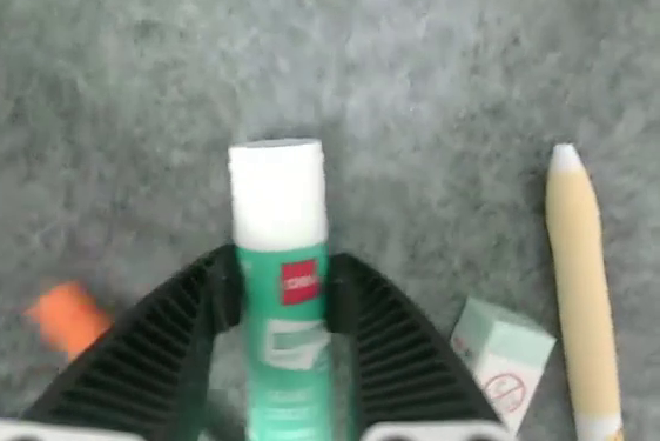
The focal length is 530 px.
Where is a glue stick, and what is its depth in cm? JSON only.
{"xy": [277, 194], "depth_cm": 10.6}
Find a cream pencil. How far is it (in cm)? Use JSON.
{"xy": [576, 253], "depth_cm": 12.2}
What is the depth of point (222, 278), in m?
0.11
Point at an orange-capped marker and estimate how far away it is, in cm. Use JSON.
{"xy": [68, 314], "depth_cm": 12.1}
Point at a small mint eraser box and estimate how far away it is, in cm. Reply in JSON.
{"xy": [505, 353], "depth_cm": 11.7}
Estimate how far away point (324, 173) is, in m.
0.12
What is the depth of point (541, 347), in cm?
11.8
